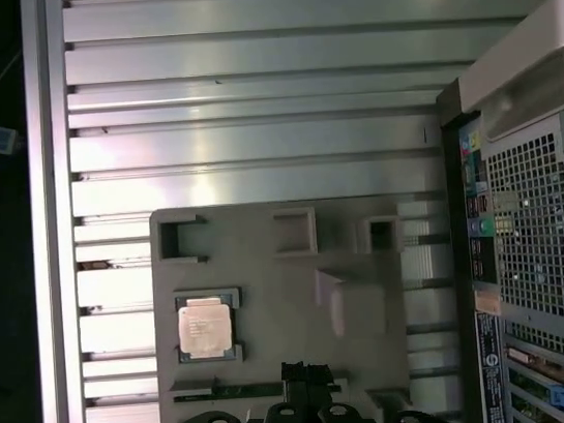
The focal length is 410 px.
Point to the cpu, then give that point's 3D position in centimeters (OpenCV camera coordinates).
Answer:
[204, 329], at (-6.4, 9.8, 33.6)

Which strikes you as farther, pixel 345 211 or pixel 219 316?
pixel 345 211

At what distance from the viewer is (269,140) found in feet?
1.217

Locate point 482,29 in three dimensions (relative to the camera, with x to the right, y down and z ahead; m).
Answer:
(0.187, -0.170, 0.384)

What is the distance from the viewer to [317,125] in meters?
0.373

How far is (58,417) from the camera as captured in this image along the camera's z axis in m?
0.345

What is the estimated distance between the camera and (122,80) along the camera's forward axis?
371mm

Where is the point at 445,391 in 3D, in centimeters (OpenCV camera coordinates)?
(14.6, 16.1, 35.9)

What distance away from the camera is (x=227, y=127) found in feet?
1.216

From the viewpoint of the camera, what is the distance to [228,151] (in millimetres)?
369

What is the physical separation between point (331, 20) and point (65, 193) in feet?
0.943

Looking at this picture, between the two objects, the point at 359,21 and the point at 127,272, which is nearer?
the point at 127,272

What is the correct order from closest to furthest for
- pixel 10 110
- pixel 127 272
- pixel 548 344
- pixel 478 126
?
pixel 548 344, pixel 478 126, pixel 127 272, pixel 10 110

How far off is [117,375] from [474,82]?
14.81 inches

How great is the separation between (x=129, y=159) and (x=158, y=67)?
88 millimetres

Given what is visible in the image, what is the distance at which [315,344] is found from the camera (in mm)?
353

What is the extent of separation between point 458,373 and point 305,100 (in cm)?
28.2

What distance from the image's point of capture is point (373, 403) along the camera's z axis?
32.8 centimetres

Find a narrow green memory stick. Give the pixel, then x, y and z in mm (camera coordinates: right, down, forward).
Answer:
(225, 391), at (-48, 152, 340)
